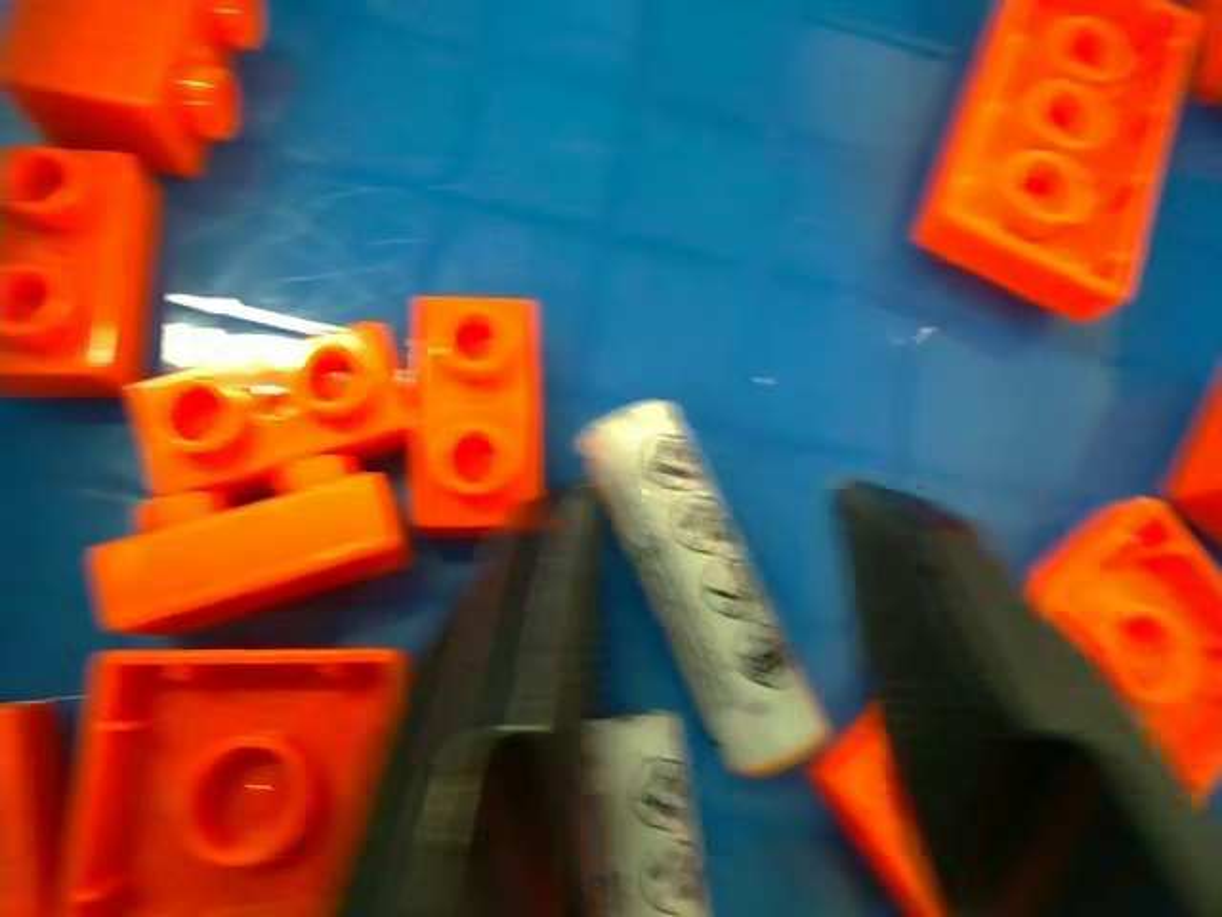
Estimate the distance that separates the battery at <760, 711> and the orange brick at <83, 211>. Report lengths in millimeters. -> approximately 112 mm
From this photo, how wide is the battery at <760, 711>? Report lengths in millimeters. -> approximately 15 mm
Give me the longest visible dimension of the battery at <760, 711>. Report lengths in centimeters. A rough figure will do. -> approximately 5 cm
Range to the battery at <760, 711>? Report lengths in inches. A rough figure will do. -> approximately 4 in
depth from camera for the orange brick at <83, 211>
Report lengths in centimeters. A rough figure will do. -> approximately 10 cm
